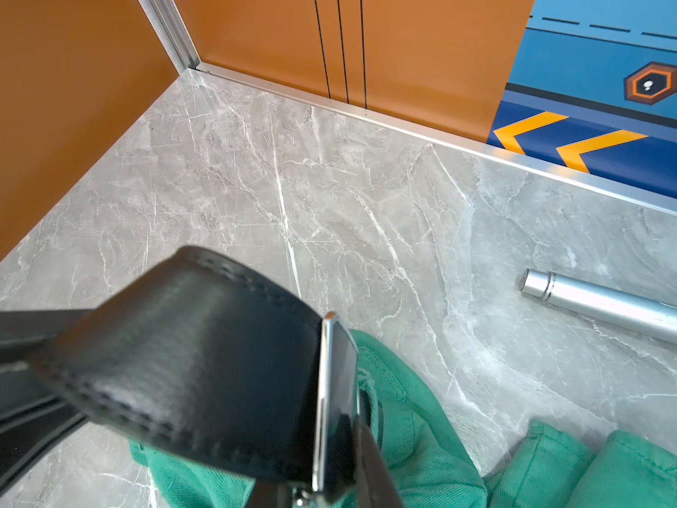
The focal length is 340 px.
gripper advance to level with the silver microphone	21.9 cm
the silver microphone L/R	Right
